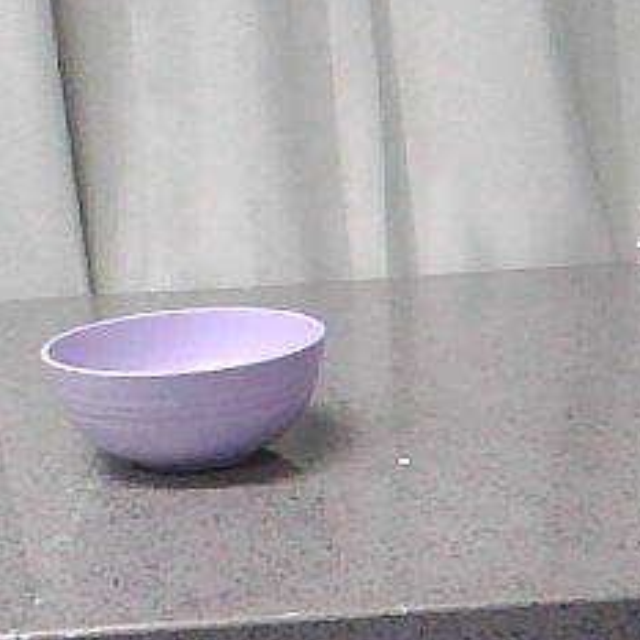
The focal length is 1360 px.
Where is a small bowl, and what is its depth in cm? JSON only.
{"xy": [174, 388], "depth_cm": 58.4}
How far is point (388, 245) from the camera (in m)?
1.082
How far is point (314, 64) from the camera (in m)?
1.039
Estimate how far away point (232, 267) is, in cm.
108.0
